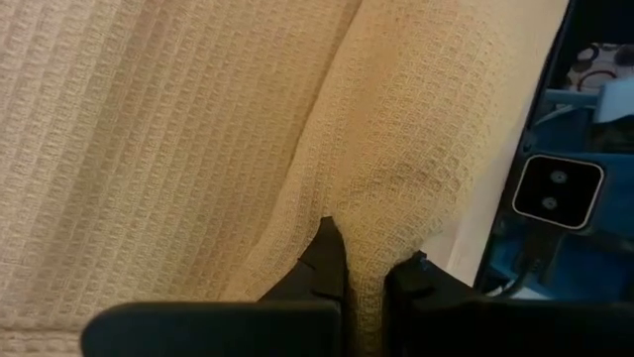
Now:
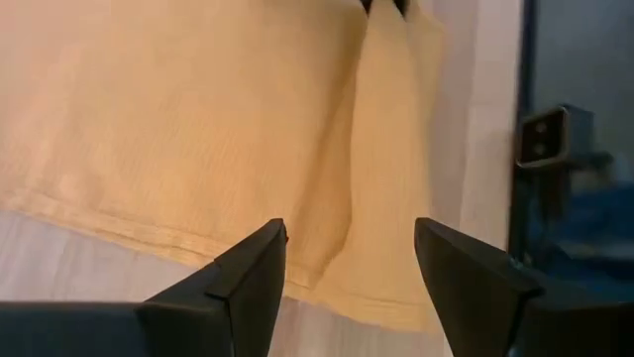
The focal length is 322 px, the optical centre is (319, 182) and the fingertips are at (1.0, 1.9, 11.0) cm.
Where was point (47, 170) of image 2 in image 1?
out of view
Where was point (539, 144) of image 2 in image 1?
[551, 198]
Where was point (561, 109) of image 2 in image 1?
[595, 167]
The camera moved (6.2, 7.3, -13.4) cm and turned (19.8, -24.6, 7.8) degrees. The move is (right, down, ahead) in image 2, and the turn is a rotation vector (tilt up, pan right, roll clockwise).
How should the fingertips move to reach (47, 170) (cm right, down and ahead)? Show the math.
Match in image 1: out of view, so can't triangulate
Depth ≈ 21.5 cm
Right of the camera ≈ -18.5 cm
Down from the camera ≈ -0.8 cm
Offset = (right, down, depth) - fingertips = (-18.5, -0.8, 21.5) - (1.0, 1.9, 11.0) = (-19.5, -2.7, 10.5) cm
If I closed now, would that point be between the fingertips? no
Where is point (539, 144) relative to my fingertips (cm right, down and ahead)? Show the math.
Match in image 1: (551, 198)
Lens distortion: small
With the camera's turn undone = (551, 198) rotated by (-19.8, 24.6, -7.8) degrees = (943, 298)
Shift in x = 943 - 539 = 404 px
Pixels from centre = 943 - 319 = 624 px
Depth = (focal length × move right - pixels from centre × move ahead) / shift = (322 × 6.2 - 624 × (-13.4)) / 404 = (1996.4 - (-8361.6)) / 404 = 10358 / 404 = 25.6 cm
Right of the camera ≈ 17.6 cm
Down from the camera ≈ -3.1 cm
Offset = (right, down, depth) - fingertips = (17.6, -3.1, 25.6) - (1.0, 1.9, 11.0) = (16.6, -5.0, 14.6) cm
If I closed now, would that point be between the fingertips? no
